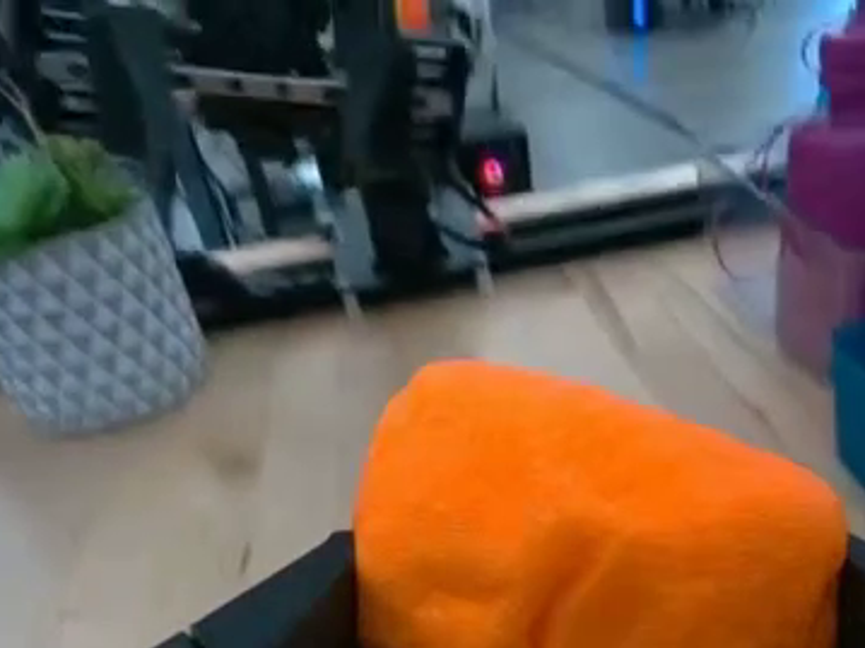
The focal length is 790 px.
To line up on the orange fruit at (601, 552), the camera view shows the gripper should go up.
